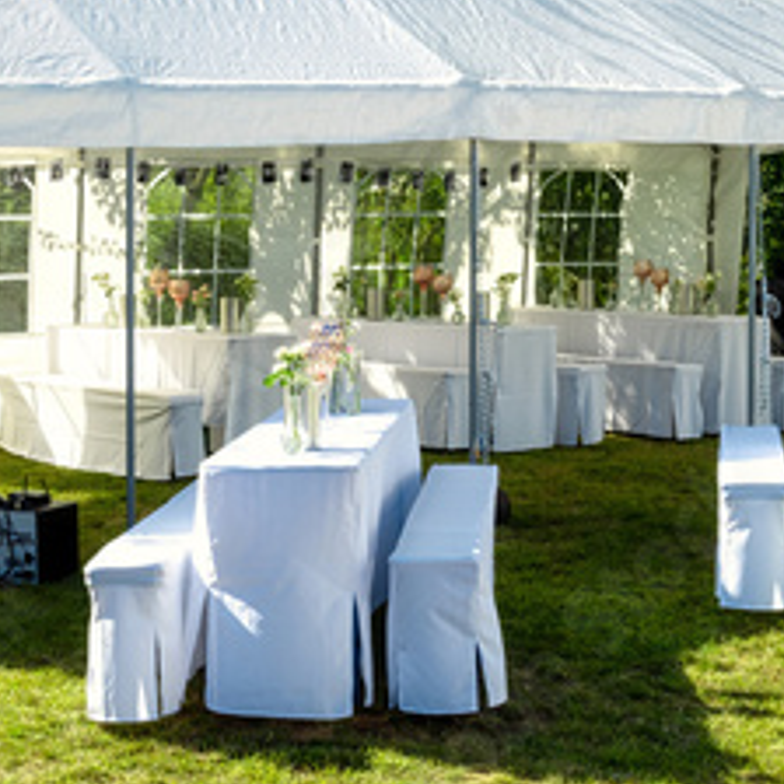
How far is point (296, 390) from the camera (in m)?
5.469
